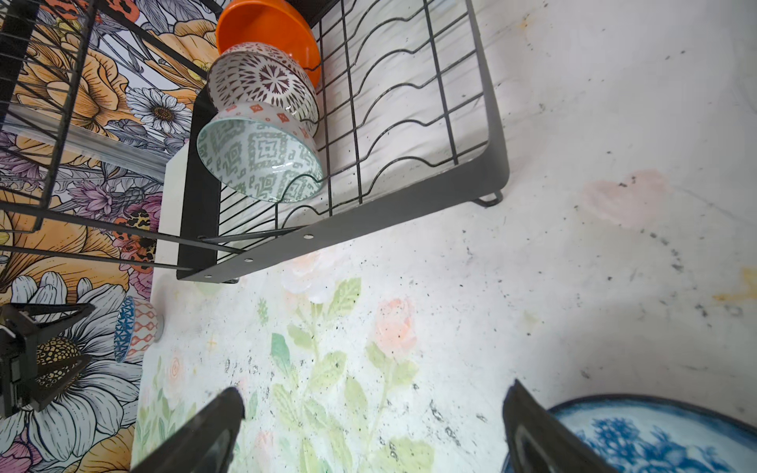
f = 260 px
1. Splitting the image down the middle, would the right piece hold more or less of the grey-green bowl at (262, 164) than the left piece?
less
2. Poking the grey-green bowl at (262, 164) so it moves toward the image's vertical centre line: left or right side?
left
